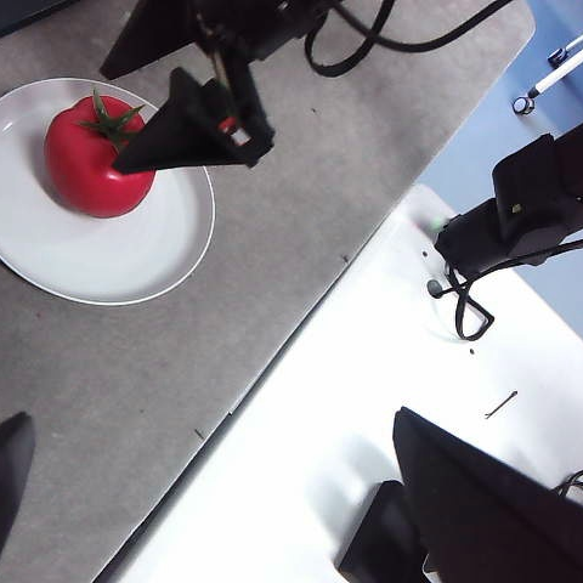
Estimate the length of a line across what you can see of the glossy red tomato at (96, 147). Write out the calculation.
Real size ≈ 8.2 cm
Opposite edges: (87, 96), (109, 217)
Apparent size = √((109 - 87)² + (217 - 96)²) = 123 px
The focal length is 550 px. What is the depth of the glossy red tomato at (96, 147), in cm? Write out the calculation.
Distance = focal length × real size / apparent size = 550 × 8.2 / 123 = 36.7 cm
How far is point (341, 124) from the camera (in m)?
0.572
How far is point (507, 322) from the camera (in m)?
0.573
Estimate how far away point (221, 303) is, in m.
0.443
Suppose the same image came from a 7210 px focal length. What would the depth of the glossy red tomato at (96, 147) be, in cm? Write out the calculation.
Distance = focal length × real size / apparent size = 7210 × 8.2 / 123 = 480.7 cm
